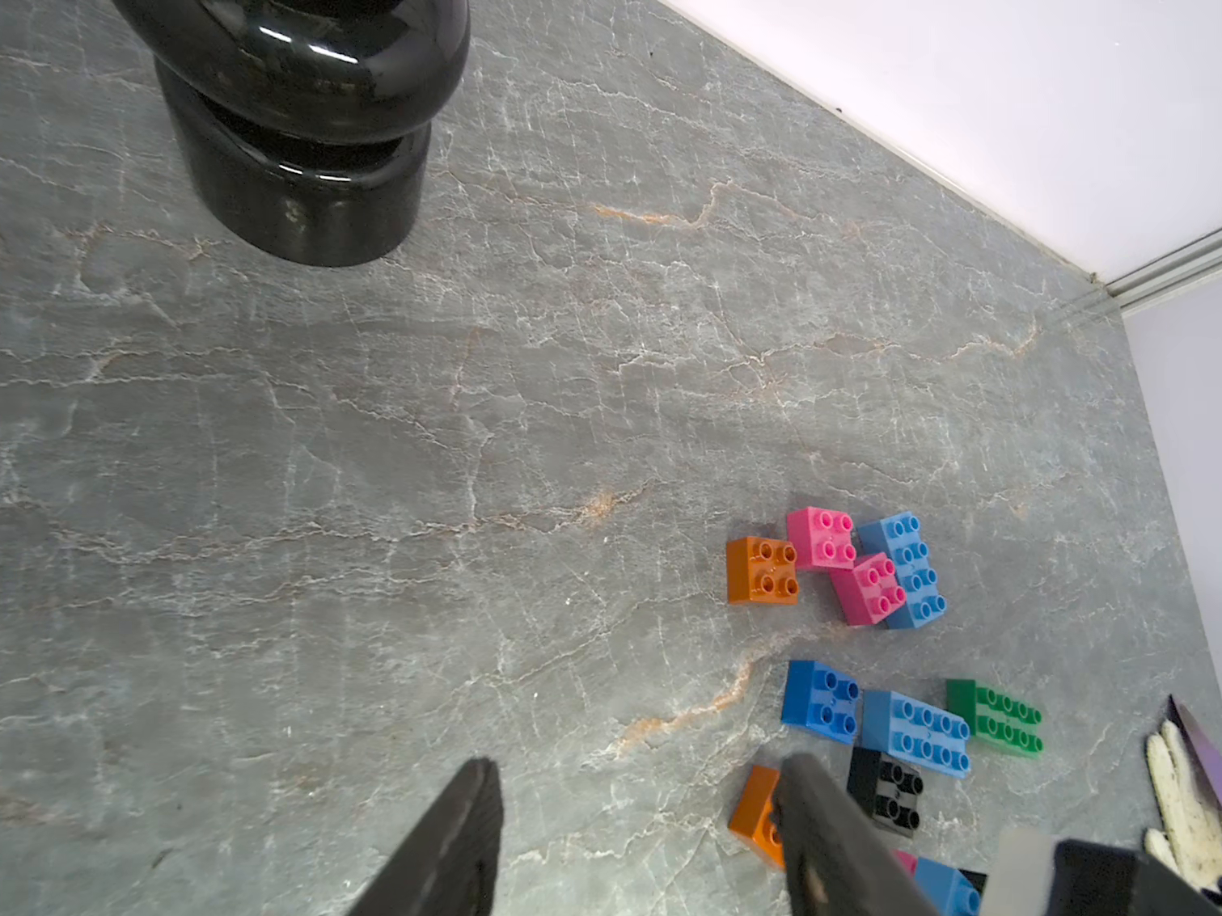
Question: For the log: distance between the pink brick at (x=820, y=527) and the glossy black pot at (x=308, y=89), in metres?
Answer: 0.287

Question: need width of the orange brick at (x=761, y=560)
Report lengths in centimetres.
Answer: 3.7

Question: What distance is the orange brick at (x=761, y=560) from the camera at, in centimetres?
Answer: 28.8

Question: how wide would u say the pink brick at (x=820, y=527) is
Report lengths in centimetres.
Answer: 3.7

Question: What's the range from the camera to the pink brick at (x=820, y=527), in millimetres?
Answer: 311

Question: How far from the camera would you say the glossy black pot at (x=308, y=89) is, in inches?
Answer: 6.5

